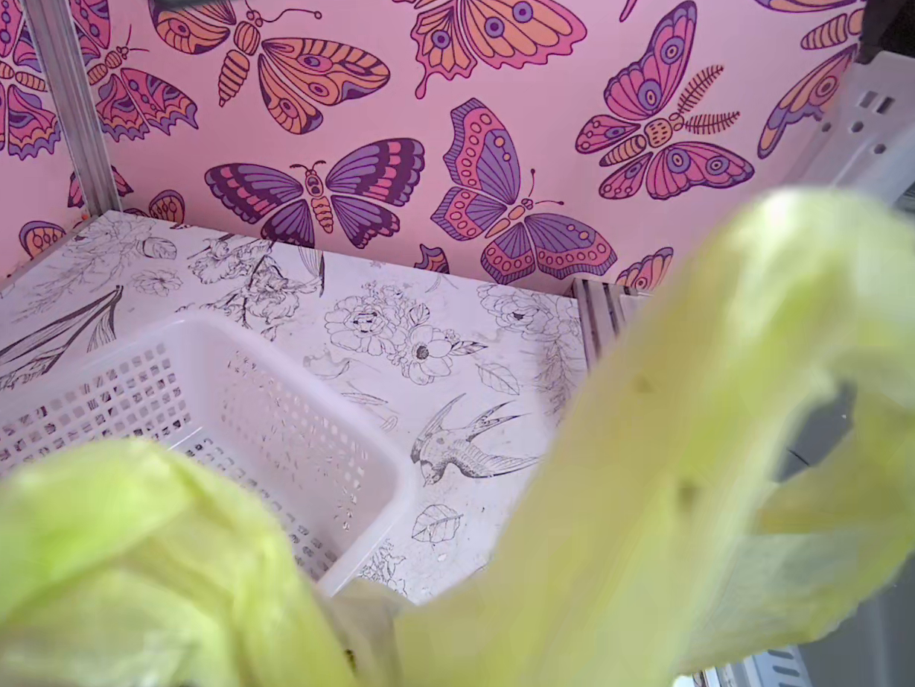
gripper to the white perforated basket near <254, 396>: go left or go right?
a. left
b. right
a. left

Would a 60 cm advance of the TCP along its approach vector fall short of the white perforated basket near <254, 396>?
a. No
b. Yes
a. No

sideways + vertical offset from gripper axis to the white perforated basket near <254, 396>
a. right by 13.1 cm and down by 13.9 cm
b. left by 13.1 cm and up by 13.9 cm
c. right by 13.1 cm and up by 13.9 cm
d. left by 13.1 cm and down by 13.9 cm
d. left by 13.1 cm and down by 13.9 cm

